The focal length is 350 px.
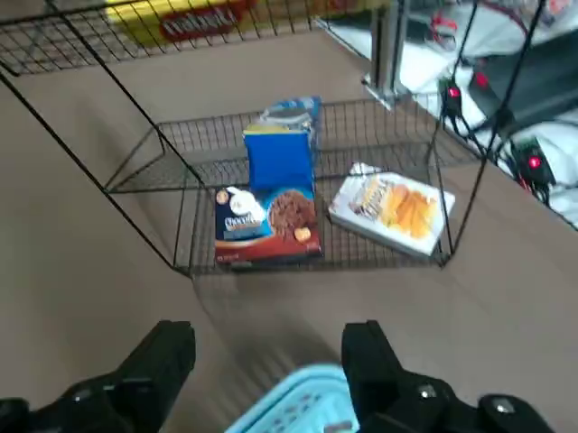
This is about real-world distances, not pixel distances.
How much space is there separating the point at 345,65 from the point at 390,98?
125mm

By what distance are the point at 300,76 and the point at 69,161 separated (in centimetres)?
51.2

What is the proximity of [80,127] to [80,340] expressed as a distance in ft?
1.50

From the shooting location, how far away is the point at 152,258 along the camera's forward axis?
603 millimetres

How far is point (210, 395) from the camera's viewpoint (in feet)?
1.64

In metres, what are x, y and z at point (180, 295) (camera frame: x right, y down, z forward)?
(-0.182, 0.123, 0.568)

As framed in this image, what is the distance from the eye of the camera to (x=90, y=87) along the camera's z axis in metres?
0.81

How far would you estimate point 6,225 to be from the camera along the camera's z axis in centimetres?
68.9

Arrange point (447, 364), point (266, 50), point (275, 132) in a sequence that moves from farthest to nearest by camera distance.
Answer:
point (266, 50), point (447, 364), point (275, 132)

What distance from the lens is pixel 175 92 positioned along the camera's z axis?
74.9cm

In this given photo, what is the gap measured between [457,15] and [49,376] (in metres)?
0.98

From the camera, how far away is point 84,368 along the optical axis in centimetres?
54.9

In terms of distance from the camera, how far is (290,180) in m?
0.32

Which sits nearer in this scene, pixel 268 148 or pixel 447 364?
pixel 268 148

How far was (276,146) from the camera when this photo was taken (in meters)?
0.30

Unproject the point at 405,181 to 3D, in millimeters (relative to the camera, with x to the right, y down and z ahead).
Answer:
(168, -57, 519)

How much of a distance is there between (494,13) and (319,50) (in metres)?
0.35

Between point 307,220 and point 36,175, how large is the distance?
1.991 feet

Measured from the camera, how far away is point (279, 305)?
20.98 inches

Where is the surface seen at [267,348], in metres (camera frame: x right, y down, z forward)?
(-0.035, 0.189, 0.512)

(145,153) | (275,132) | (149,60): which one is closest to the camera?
(275,132)

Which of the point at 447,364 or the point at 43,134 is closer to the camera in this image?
the point at 447,364

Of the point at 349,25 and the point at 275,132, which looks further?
the point at 349,25
